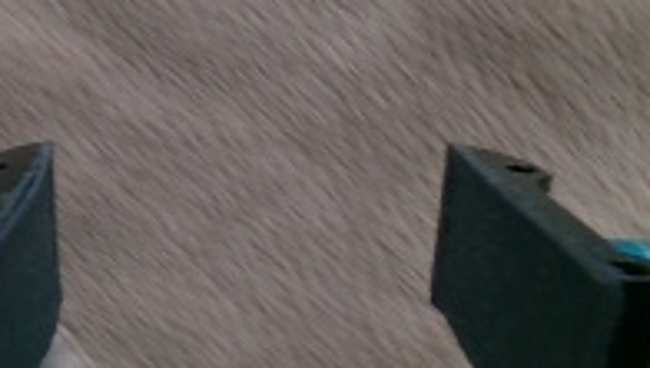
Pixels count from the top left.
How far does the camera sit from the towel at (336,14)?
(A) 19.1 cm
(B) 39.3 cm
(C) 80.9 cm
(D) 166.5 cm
(A) 19.1 cm
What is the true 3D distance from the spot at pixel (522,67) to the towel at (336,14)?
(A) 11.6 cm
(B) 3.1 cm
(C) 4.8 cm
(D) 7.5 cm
(C) 4.8 cm
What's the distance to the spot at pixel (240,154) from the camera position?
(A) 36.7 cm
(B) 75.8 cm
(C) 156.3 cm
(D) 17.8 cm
(D) 17.8 cm
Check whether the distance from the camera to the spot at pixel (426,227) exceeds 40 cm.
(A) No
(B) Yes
(A) No
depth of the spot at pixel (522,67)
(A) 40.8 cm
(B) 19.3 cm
(B) 19.3 cm
